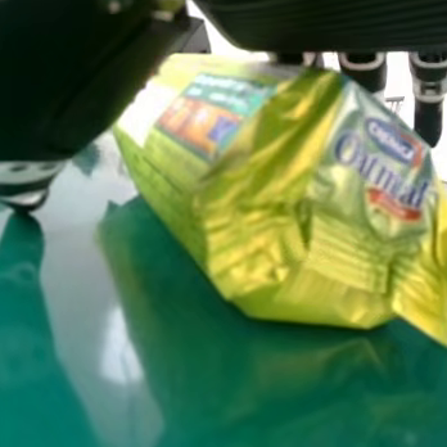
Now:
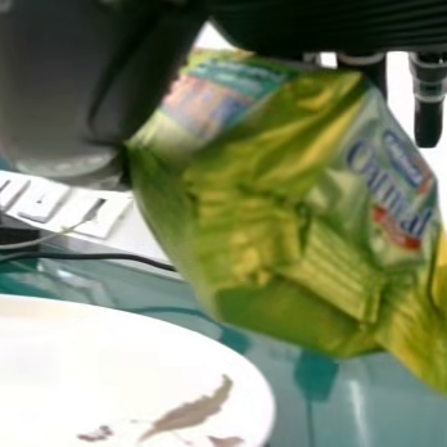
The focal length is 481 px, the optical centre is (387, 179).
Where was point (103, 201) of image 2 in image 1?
out of view
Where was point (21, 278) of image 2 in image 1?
out of view
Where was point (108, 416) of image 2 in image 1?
out of view
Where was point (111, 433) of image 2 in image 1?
out of view
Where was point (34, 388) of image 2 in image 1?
out of view
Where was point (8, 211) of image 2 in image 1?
out of view
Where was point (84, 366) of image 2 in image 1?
out of view
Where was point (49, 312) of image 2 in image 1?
out of view
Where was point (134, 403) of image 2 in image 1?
out of view
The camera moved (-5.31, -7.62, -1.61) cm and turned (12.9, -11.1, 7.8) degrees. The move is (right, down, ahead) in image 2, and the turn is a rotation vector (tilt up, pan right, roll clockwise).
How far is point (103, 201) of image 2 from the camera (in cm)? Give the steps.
Match in image 1: out of view, so can't triangulate
Depth ≈ 68.6 cm
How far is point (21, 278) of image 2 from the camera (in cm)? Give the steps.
Match in image 1: out of view, so can't triangulate
Depth ≈ 44.1 cm
